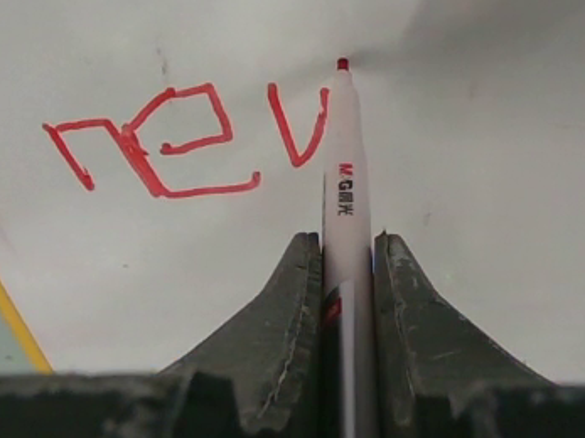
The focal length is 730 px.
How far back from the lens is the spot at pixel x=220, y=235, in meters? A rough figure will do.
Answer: Its depth is about 0.24 meters.
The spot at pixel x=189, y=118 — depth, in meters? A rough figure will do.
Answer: Roughly 0.21 meters.
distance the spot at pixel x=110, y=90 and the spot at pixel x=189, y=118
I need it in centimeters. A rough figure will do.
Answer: Approximately 2 centimeters.
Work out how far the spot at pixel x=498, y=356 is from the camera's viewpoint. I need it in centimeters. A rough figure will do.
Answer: Close to 8 centimeters.
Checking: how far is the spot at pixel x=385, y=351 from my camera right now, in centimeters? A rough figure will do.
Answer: Somewhere near 10 centimeters.
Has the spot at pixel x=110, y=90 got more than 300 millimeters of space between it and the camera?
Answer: no
